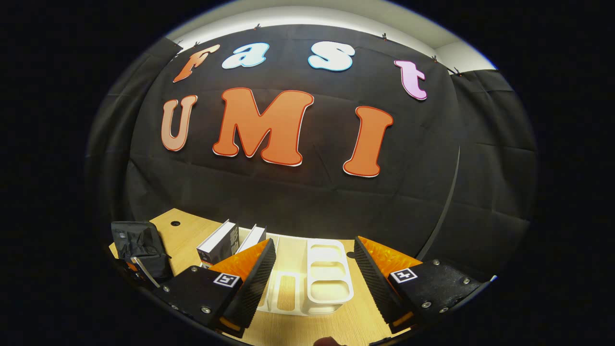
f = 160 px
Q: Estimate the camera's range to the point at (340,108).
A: 49 cm
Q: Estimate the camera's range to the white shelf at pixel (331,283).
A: 25 cm
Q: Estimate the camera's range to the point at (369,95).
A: 48 cm
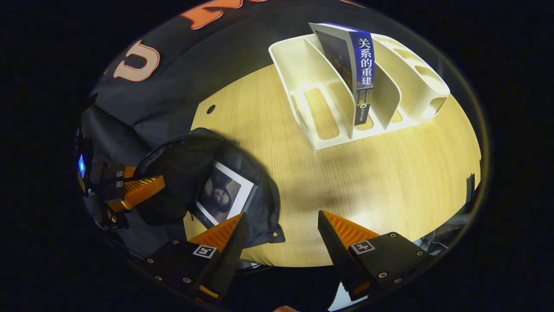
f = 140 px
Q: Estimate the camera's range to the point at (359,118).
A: 22 cm
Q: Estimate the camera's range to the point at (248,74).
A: 51 cm
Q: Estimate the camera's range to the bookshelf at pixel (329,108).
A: 29 cm
